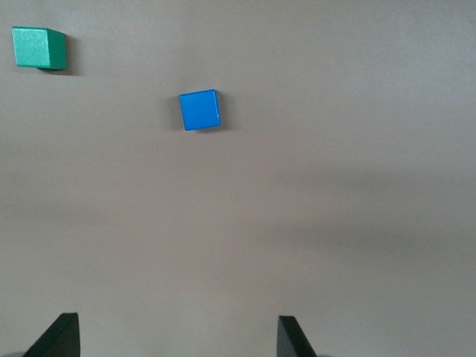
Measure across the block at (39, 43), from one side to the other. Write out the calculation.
Physical span: about 4.9 cm
Opposite edges: (38, 67), (40, 28)
Span in pixels = sqrt((40 - 38)^2 + (67 - 28)^2) = 39 px
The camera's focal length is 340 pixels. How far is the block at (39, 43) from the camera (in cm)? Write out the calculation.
Depth = focal length * physical span / span in pixels = 340 * 4.9 / 39 = 42.7 cm
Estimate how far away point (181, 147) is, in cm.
52.9
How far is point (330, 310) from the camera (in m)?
0.61
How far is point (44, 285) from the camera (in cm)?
62.5
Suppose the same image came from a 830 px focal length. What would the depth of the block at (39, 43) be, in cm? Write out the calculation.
Depth = focal length * physical span / span in pixels = 830 * 4.9 / 39 = 104.3 cm
